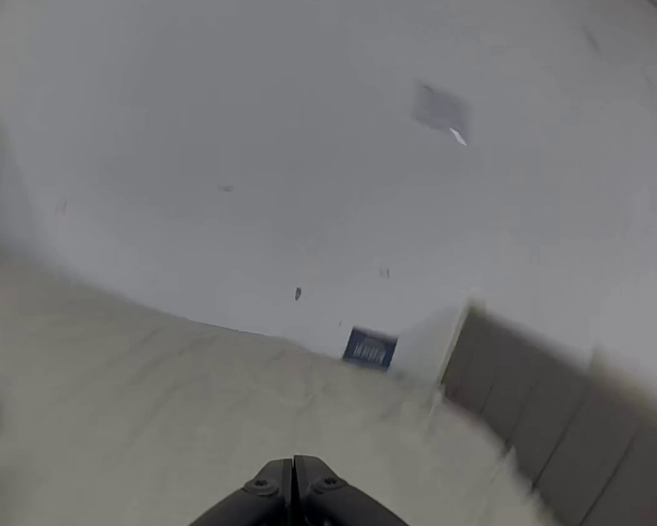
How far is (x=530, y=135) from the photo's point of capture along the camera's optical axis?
49.12 inches

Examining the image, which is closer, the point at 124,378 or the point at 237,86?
the point at 124,378

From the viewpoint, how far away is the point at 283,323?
121.4 centimetres

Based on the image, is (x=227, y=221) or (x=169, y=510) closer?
(x=169, y=510)

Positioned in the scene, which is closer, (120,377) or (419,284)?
(120,377)

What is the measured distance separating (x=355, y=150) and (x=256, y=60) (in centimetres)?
48.5

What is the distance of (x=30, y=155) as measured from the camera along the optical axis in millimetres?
1085

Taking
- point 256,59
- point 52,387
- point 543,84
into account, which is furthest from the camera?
point 543,84

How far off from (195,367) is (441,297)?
0.88 meters

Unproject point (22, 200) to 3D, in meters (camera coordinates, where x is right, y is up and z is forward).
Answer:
(-1.237, 0.304, 1.094)

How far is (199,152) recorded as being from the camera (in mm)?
1152

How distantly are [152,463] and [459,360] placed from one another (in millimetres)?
973

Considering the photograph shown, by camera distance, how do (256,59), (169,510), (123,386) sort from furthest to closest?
(256,59) → (123,386) → (169,510)

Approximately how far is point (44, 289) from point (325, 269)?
0.93 meters

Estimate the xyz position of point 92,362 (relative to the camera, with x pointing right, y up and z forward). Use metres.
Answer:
(-0.475, -0.190, 0.592)

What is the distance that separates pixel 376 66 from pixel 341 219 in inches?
22.95

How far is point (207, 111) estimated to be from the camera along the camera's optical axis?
1.14m

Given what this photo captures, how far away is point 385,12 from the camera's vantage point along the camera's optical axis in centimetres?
116.4

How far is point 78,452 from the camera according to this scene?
0.35 m

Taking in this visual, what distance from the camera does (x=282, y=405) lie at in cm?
71.4

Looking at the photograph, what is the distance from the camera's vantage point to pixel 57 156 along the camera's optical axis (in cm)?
109.9

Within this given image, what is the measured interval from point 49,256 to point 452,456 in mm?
1519

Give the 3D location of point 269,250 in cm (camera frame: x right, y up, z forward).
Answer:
(-19.9, 4.4, 119.5)
